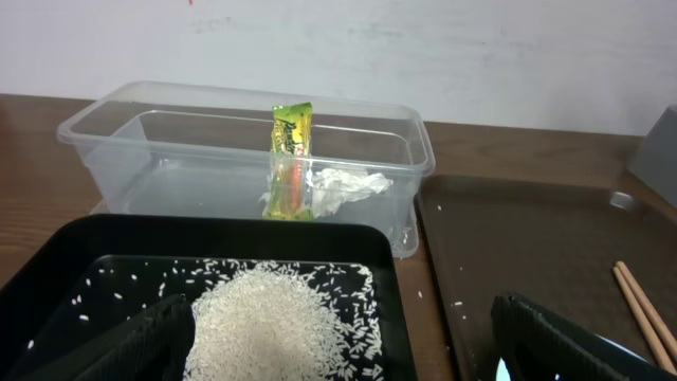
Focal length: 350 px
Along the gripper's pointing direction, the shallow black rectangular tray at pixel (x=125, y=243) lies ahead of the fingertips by 17.9 cm.
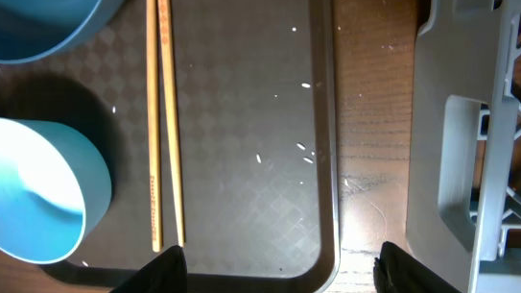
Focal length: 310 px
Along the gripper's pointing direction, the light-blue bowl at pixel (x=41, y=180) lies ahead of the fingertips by 17.6 cm.
